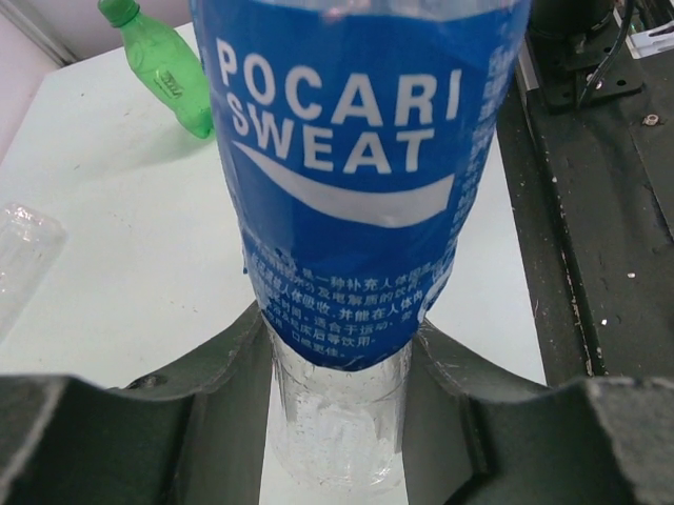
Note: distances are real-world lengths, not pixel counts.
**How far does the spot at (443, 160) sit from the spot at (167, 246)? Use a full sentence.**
The real-world distance between the spot at (167, 246) and the spot at (443, 160) is approximately 412 mm.

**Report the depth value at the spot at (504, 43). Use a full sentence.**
The range from the camera to the spot at (504, 43) is 59 mm.

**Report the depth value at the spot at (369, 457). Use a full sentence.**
From the lens, the spot at (369, 457) is about 146 mm away.

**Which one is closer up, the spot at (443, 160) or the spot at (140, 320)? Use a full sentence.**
Of the spot at (443, 160) and the spot at (140, 320), the one in front from the camera's view is the spot at (443, 160).

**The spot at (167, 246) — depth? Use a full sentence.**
From the lens, the spot at (167, 246) is about 430 mm away.

